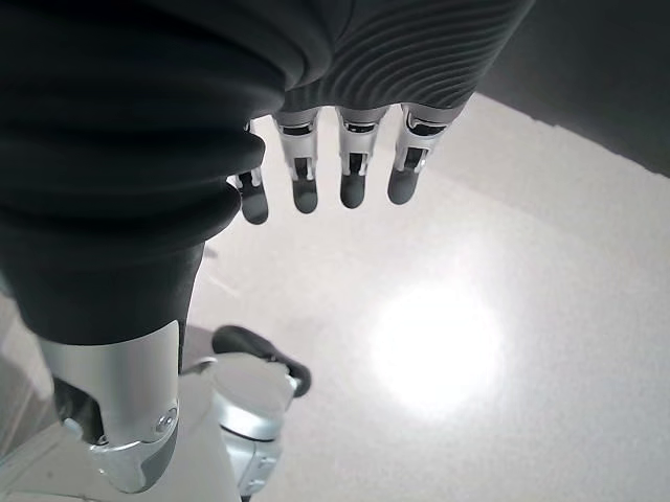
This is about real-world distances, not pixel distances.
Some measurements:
1. how far the spot at (444,389) from the spot at (405,476)
16.1 cm
2. depth from camera for the spot at (314,288)
58.6 cm
3. How far away does the spot at (567,385) sit from the point where this was shot?
58.5 cm
